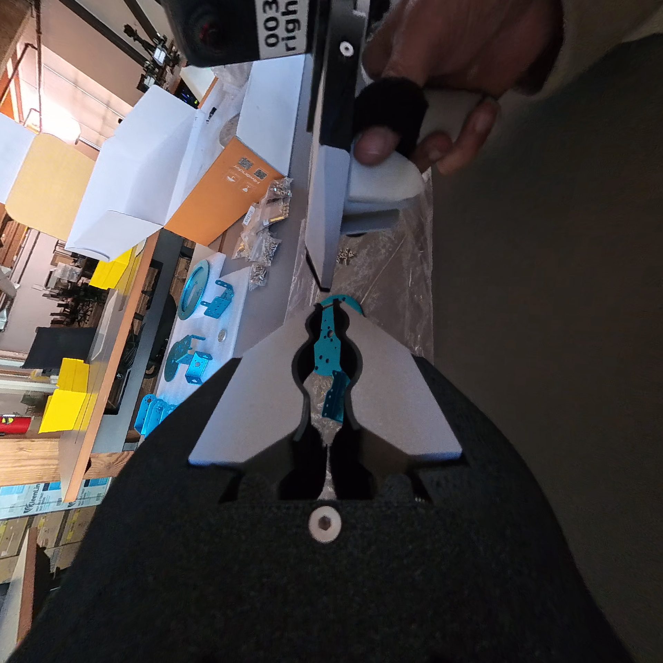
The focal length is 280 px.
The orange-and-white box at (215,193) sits 45.2 centimeters from the camera.
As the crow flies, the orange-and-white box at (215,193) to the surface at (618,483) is 54.1 centimeters.
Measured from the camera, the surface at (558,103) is 18.0 centimeters away.
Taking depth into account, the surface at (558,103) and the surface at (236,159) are 36.1 centimeters apart.
